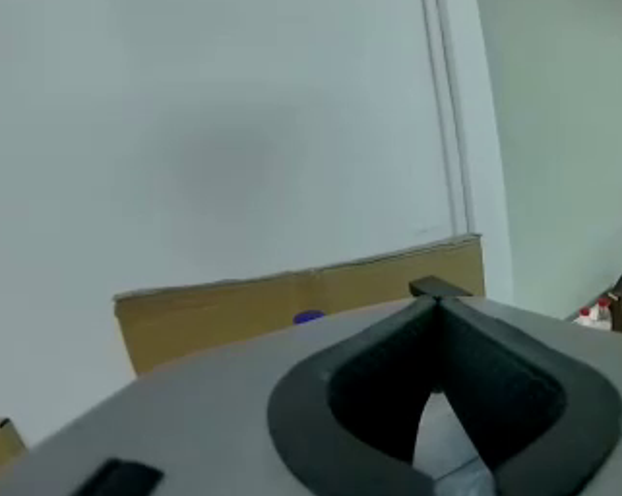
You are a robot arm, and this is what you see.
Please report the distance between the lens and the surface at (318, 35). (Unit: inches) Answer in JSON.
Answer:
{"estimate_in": 17.4}
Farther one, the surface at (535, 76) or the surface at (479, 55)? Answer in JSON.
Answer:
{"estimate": "surface at (535, 76)"}
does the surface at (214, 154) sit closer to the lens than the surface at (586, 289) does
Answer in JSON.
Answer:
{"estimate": true}
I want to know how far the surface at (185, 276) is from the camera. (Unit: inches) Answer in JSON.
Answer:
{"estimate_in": 19.6}
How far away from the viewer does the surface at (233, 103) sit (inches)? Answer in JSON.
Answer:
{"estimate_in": 17.9}
